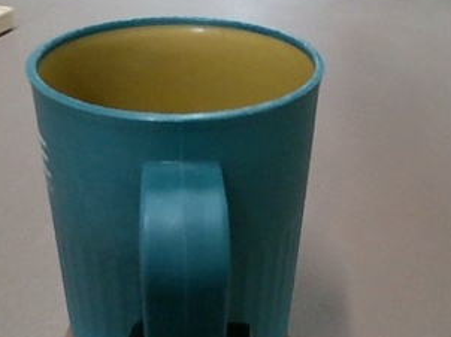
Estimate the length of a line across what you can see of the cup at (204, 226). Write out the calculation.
Physical size ≈ 6.5 cm
Opposite edges: (59, 252), (302, 210)
Size in the image = sqrt((302 - 59)^2 + (252 - 210)^2) = 247 px
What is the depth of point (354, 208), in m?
0.284
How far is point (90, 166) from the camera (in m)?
0.131
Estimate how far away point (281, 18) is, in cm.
62.7
